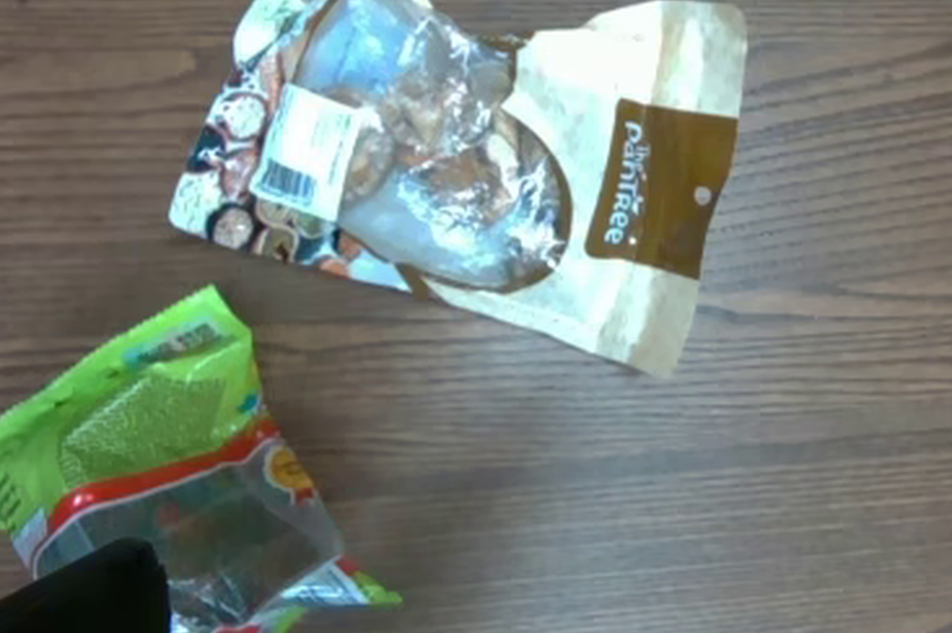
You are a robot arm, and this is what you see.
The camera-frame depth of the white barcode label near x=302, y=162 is 34.1 cm.
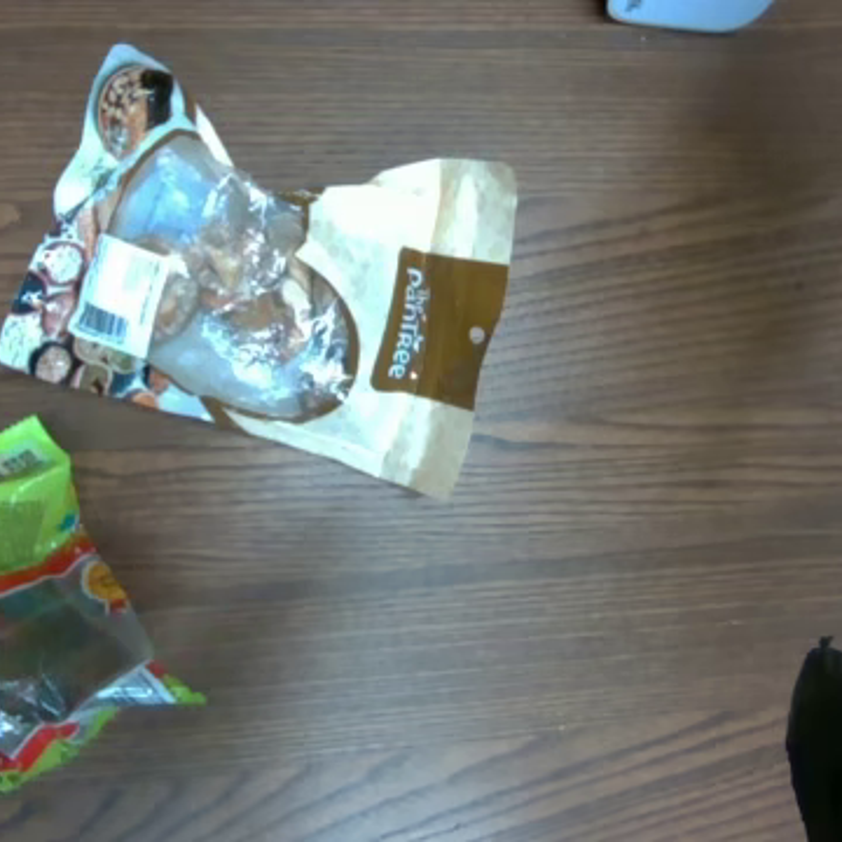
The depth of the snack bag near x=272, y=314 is 35.5 cm.
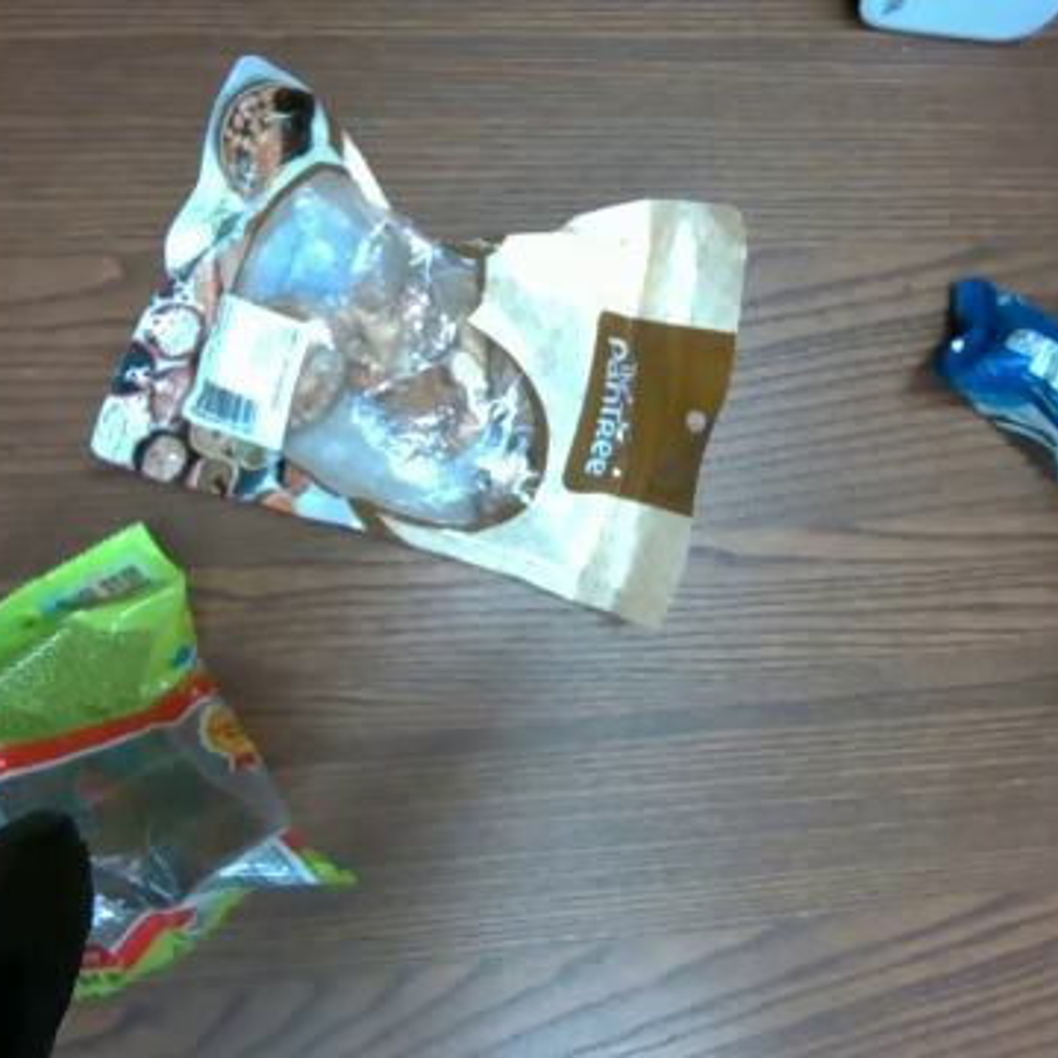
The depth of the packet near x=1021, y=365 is 39.0 cm.
